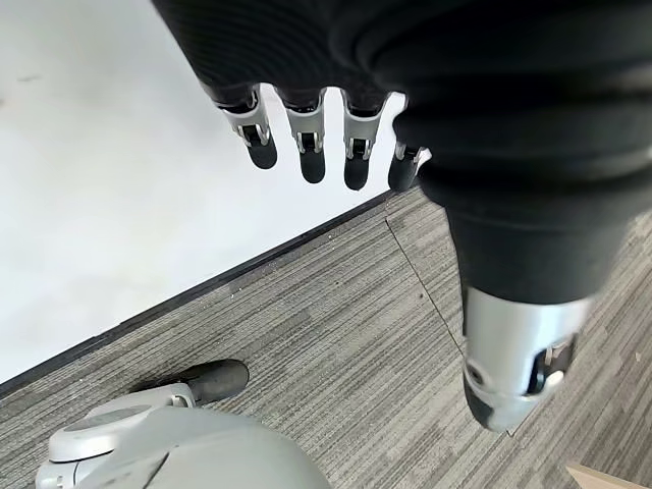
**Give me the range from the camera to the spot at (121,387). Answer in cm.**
Approximately 50.8 cm.

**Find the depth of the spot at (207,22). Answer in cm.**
The depth is 6.0 cm.

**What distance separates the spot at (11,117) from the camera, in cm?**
About 24.2 cm from the camera.

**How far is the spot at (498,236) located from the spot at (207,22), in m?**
Estimated: 0.067 m.

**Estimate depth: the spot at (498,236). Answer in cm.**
Looks like 5.6 cm.

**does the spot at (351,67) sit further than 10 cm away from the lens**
No.

